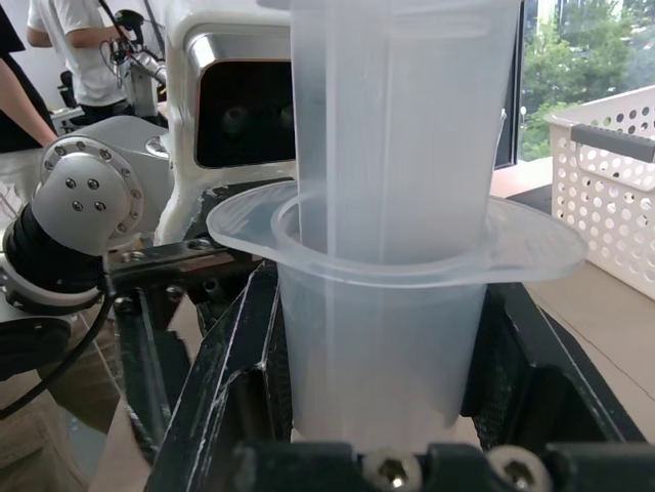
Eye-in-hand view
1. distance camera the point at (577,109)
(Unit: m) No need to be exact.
0.34 m
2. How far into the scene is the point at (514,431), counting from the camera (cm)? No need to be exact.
6 cm
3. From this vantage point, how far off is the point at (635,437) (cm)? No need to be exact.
6 cm
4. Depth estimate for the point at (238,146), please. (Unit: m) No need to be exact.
0.12 m
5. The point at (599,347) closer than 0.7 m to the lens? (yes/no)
yes
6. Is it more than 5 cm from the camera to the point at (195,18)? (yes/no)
yes
